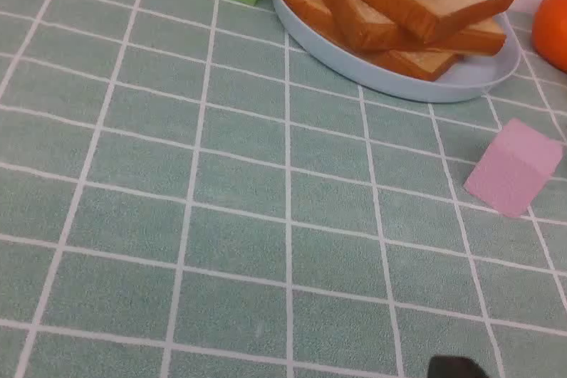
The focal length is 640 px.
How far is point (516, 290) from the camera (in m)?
0.33
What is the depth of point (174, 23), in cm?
40.7
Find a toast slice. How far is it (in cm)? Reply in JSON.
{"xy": [416, 64], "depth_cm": 40.2}
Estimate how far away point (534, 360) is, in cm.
30.0
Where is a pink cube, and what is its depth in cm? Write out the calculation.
Pixel: (514, 169)
Endpoints: (489, 206), (538, 132)
Size in the image = sqrt((538 - 489)^2 + (206 - 132)^2) = 89 px
Physical size ≈ 4.7 cm
Distance from the camera = focal length * physical size / size in the image = 640 * 4.7 / 89 = 33.8 cm
